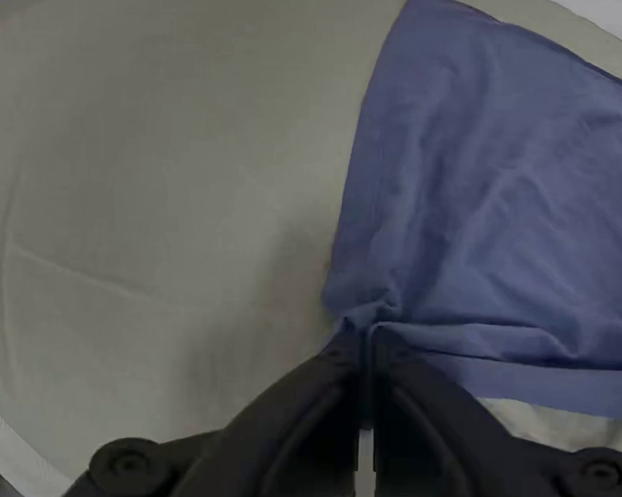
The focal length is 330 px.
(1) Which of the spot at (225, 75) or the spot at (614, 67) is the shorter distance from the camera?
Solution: The spot at (225, 75)
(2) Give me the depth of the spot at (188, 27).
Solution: Approximately 269 mm
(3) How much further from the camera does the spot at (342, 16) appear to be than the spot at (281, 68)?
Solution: Approximately 59 mm
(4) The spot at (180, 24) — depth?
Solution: Approximately 272 mm
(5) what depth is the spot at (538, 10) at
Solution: Approximately 480 mm
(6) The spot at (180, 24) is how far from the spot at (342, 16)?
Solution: Approximately 175 mm
